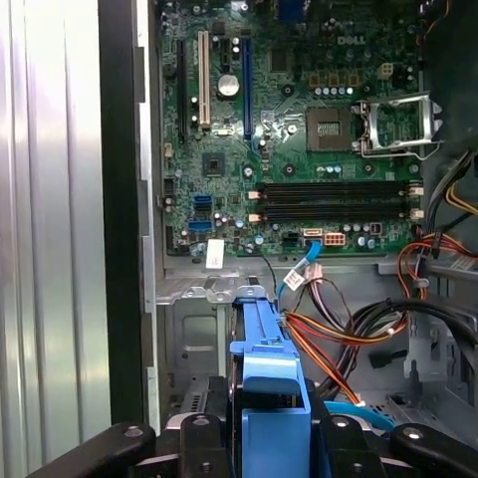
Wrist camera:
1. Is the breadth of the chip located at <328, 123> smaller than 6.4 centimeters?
Yes
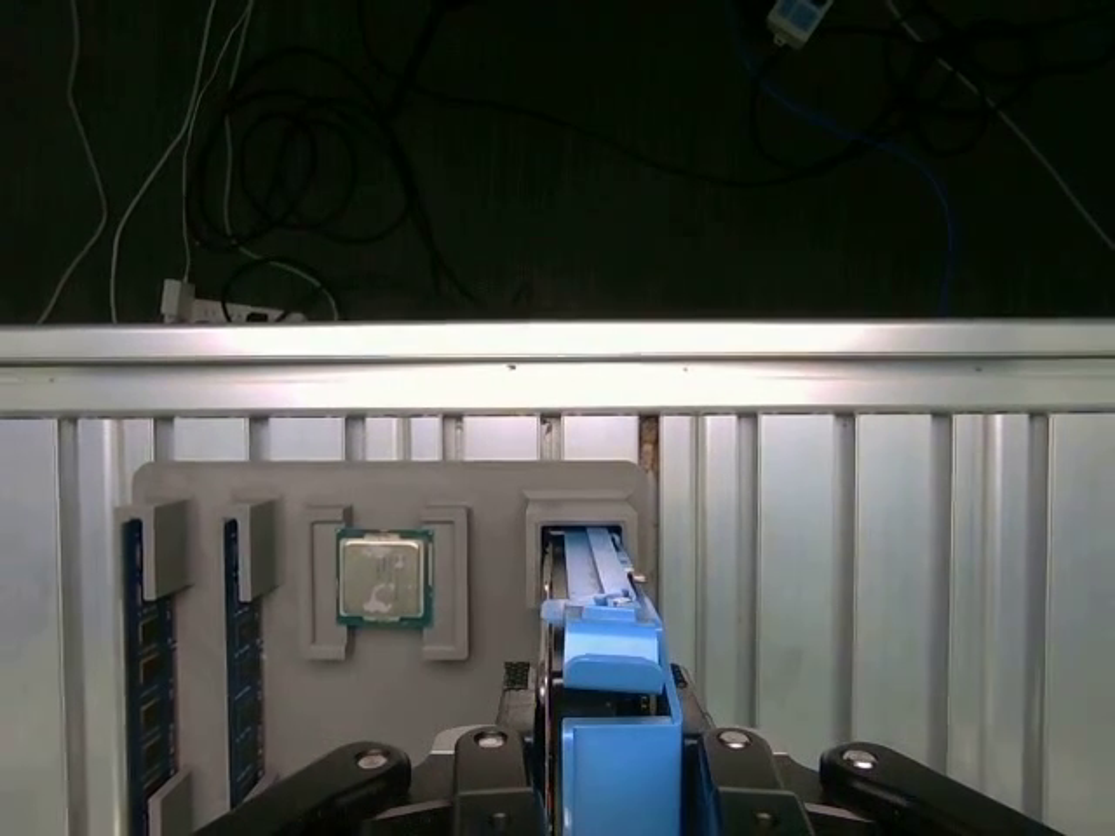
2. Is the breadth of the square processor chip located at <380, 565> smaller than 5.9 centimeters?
Yes
